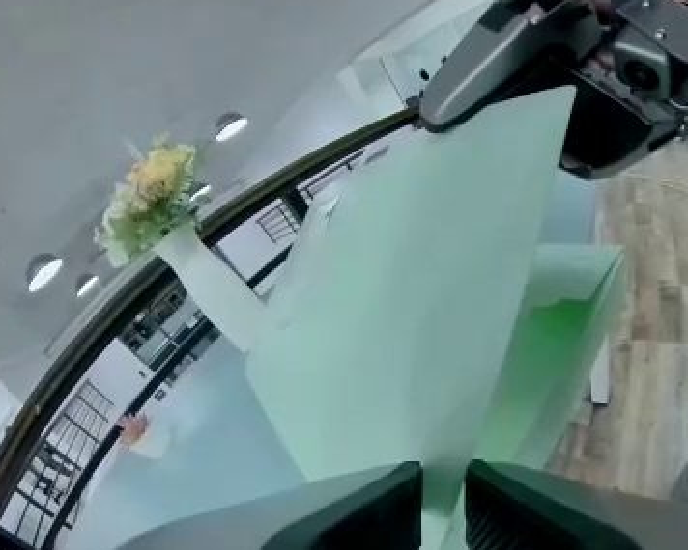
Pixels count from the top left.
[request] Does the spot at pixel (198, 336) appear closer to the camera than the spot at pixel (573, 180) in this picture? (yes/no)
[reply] no
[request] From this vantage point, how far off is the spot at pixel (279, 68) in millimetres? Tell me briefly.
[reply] It's about 3895 millimetres away.
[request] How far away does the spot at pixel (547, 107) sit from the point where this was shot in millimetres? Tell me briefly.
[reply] It's 88 millimetres away.
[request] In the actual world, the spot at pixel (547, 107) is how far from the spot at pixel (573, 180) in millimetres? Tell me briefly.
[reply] Around 399 millimetres, point to point.
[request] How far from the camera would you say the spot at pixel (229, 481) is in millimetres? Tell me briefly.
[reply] It's about 262 millimetres away.
